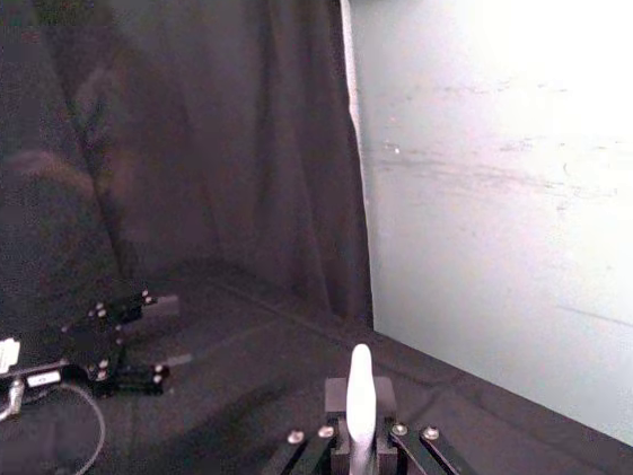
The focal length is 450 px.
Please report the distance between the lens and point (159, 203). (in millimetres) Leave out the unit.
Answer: 788
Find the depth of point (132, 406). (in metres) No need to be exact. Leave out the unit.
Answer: 0.48
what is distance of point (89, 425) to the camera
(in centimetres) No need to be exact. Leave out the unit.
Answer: 45
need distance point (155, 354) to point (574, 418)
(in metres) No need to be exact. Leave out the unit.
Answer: 0.67
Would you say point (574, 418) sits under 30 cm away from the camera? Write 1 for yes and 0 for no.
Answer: 0
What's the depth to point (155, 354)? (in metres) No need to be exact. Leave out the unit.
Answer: 0.57
